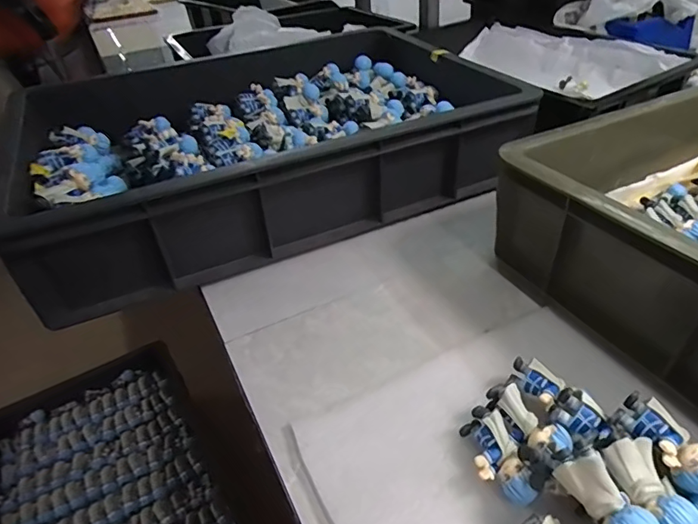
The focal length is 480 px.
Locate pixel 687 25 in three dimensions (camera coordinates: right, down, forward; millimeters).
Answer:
(657, -457, 912)

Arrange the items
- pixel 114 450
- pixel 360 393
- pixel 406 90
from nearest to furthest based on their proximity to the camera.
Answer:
pixel 360 393 → pixel 406 90 → pixel 114 450

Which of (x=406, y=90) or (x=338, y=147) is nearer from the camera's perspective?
(x=338, y=147)

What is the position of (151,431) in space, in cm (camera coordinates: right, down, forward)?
(-41.8, 36.0, 102.2)

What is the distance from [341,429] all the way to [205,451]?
717 mm

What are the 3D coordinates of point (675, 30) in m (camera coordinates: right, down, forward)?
(0.624, -0.441, 0.899)

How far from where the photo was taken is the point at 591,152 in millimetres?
477

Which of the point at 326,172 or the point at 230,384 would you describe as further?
the point at 230,384

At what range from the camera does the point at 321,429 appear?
365 mm

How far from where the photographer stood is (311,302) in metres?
0.48

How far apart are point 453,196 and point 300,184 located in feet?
0.69

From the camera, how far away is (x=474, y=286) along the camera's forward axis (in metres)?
0.48

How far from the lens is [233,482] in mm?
907

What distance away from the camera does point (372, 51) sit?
31.40 inches

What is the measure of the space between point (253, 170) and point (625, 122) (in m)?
0.37

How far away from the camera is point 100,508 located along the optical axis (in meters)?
0.91

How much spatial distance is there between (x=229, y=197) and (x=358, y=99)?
12.55 inches

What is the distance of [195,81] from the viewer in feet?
2.53

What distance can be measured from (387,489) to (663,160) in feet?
1.65

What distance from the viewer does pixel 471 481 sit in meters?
0.32

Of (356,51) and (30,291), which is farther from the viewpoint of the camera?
(356,51)

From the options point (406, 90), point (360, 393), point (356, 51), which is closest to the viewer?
point (360, 393)

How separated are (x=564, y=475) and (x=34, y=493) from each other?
1.03 m
